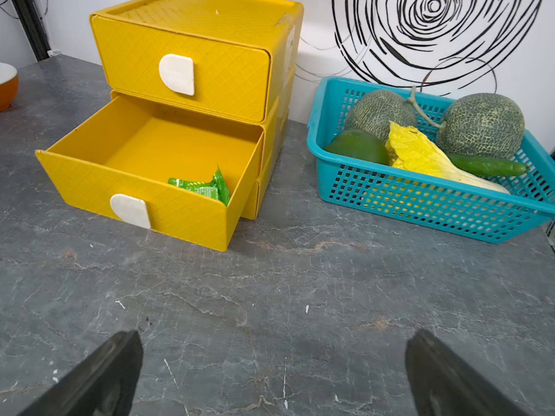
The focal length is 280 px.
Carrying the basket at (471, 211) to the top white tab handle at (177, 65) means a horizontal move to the left in the frame.
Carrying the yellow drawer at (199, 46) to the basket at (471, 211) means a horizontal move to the right in the frame.
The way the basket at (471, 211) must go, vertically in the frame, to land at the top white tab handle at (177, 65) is up.
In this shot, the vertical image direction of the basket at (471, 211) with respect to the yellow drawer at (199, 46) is down.
